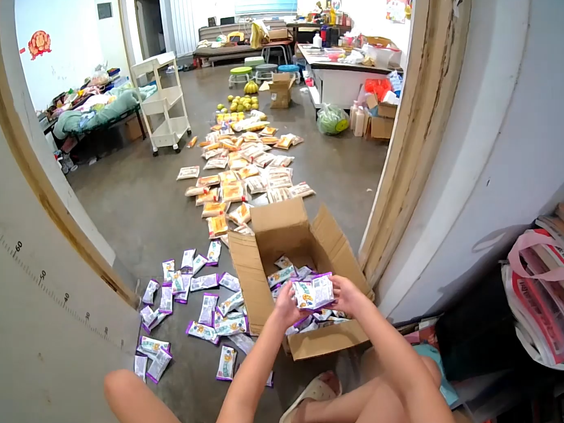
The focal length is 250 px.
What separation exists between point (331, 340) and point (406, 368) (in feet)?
0.89

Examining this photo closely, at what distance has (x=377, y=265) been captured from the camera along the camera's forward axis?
0.53 meters

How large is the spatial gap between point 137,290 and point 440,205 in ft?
3.41

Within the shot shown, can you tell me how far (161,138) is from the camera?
5.100 ft

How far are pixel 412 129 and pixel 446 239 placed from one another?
0.565 ft

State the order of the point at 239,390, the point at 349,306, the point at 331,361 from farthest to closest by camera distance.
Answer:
the point at 331,361
the point at 349,306
the point at 239,390

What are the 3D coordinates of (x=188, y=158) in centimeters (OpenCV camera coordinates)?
(-61.9, -35.8, 156.3)

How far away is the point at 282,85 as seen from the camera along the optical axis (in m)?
1.99

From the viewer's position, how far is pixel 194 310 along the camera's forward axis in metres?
0.82

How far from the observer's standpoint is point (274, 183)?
1.26m

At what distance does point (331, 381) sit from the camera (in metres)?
0.61

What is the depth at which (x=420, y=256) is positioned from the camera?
0.38m

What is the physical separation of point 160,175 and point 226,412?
1.46 m

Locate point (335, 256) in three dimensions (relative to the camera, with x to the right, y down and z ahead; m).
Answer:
(0.158, 0.131, 0.723)

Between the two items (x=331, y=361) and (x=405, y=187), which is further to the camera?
(x=331, y=361)

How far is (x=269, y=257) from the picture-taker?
36.34 inches

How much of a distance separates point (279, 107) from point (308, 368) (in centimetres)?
194.4

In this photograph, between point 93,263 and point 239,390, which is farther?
point 93,263

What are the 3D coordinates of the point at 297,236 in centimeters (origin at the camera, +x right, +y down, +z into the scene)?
(5.3, 8.9, 87.4)

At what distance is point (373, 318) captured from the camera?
40.8 cm

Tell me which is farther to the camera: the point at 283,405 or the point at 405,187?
the point at 283,405

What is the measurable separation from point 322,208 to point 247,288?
14.09 inches

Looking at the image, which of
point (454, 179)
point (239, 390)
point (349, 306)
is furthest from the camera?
point (349, 306)
